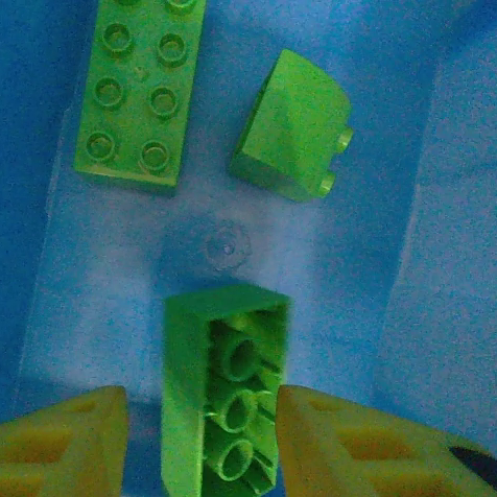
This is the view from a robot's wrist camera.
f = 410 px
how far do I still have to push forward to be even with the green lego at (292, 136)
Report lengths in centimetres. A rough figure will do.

5

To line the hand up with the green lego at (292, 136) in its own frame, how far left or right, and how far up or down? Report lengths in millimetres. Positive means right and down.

[26, -51]

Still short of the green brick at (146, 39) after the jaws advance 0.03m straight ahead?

Yes.

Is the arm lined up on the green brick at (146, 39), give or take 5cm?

No.

